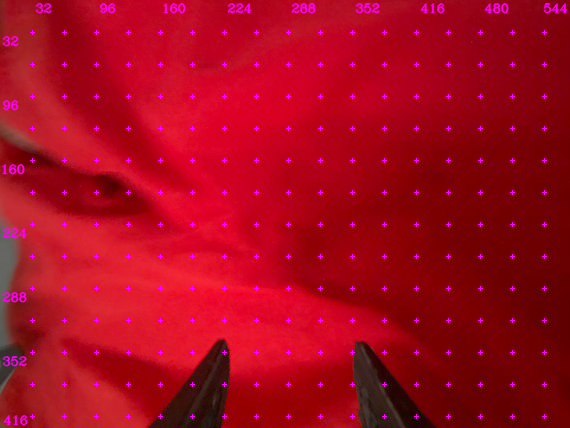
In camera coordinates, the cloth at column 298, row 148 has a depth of 4.4 inches.
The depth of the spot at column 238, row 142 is 4.6 inches.
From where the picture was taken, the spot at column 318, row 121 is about 4.3 inches away.
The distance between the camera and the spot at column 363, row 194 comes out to 4.2 inches.
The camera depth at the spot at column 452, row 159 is 3.6 inches.
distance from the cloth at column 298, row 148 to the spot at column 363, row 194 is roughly 1.4 inches
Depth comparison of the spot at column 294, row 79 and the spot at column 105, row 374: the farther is the spot at column 105, row 374.
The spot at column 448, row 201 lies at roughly 3.7 inches from the camera.
